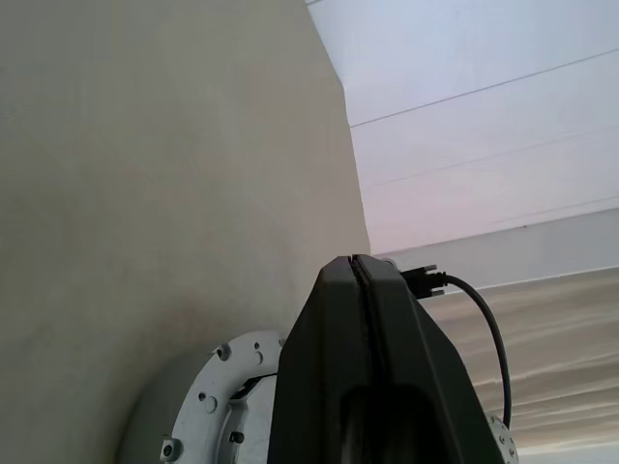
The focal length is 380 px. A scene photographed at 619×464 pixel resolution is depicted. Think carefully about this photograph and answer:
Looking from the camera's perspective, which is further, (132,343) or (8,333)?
(132,343)

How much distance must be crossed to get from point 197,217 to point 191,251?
1.9cm

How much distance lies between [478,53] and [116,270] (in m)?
0.72

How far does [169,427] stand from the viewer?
0.11 meters

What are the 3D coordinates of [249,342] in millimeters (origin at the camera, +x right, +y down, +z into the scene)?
(-25, 45, 158)

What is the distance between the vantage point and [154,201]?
15.0 centimetres

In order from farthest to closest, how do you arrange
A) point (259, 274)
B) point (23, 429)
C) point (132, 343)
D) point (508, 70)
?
point (508, 70), point (259, 274), point (132, 343), point (23, 429)

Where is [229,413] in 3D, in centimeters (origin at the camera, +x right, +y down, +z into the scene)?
(-2.9, 6.5, 13.8)

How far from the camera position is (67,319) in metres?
0.10

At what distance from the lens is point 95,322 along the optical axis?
11.5 centimetres

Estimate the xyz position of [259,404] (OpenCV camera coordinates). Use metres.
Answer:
(-0.019, 0.066, 0.147)

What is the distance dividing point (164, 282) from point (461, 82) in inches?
28.71

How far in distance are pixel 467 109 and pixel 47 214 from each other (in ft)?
2.64

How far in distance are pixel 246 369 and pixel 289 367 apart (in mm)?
95

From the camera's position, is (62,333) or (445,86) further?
(445,86)

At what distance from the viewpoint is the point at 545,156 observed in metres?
0.83

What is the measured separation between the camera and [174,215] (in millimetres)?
161

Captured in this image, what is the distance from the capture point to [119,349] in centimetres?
12.3

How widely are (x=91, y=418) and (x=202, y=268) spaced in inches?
3.04

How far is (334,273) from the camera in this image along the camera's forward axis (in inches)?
3.17

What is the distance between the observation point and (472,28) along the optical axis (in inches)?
24.38

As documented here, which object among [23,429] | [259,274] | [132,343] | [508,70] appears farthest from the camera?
[508,70]

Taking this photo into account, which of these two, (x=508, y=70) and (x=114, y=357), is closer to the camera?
(x=114, y=357)
